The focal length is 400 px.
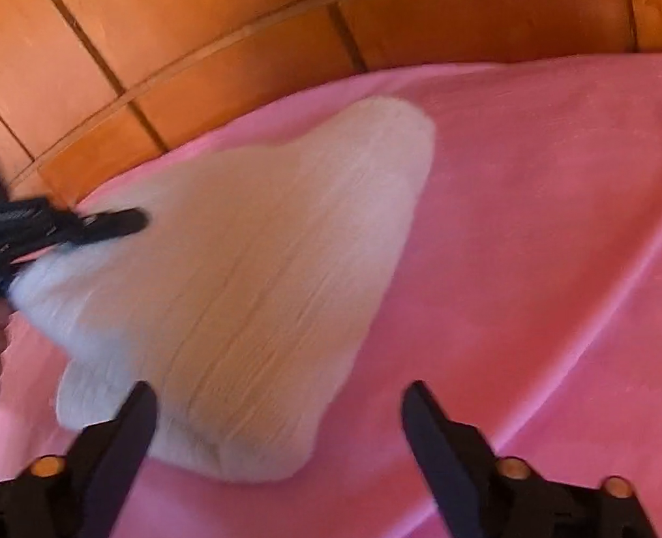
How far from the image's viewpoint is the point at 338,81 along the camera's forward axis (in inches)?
20.51

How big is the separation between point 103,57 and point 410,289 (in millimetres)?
652

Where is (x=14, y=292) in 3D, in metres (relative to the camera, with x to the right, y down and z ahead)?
(-0.179, 0.012, 0.178)

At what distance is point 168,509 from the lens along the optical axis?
164 mm

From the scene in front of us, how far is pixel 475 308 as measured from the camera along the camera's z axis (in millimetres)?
186

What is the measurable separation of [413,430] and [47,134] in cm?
91.0

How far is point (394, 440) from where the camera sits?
15.5 cm

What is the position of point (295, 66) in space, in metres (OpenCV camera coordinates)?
(-0.042, -0.286, 0.518)

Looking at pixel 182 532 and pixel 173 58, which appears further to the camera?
pixel 173 58

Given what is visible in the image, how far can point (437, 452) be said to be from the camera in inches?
3.51

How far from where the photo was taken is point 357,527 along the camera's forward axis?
133 millimetres

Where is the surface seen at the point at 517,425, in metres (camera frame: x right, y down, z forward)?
(0.075, 0.059, 0.137)

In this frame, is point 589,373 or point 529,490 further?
point 589,373

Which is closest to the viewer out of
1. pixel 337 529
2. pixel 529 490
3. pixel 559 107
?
pixel 529 490

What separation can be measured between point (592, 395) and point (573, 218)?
106 millimetres

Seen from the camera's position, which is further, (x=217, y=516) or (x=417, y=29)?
(x=417, y=29)

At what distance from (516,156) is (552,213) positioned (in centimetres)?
7.0

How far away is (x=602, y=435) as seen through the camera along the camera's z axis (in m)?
0.120

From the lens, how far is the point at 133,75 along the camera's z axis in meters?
0.565

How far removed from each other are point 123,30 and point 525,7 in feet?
1.922

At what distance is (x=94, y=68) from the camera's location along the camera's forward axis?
0.555 m

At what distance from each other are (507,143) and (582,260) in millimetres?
133

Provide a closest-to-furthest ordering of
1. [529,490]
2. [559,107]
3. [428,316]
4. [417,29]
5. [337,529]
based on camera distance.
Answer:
[529,490], [337,529], [428,316], [559,107], [417,29]
